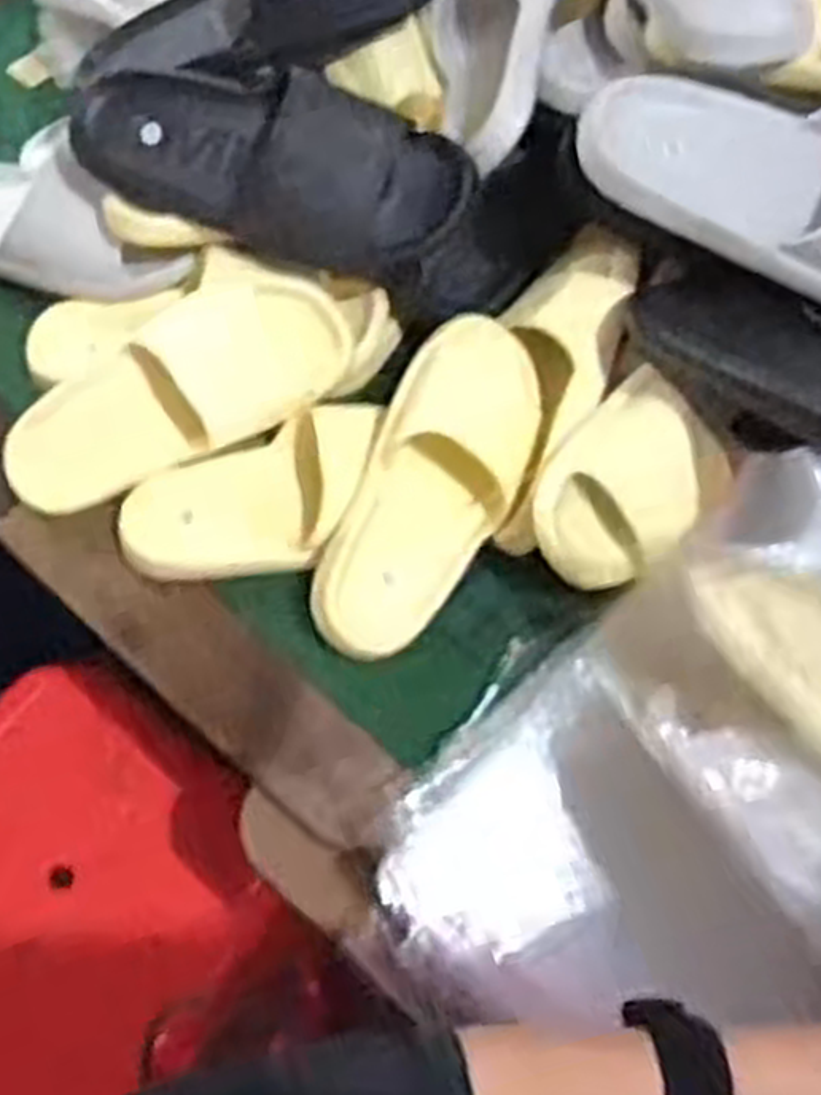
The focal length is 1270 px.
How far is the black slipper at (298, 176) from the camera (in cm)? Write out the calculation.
Opposite edges: (88, 85), (448, 233)
Real size parallel to the image plane ≈ 27.3 cm
Apparent size = √((448 − 88)² + (233 − 85)²) = 389 px
Depth = focal length × real size / apparent size = 1270 × 27.3 / 389 = 89.1 cm
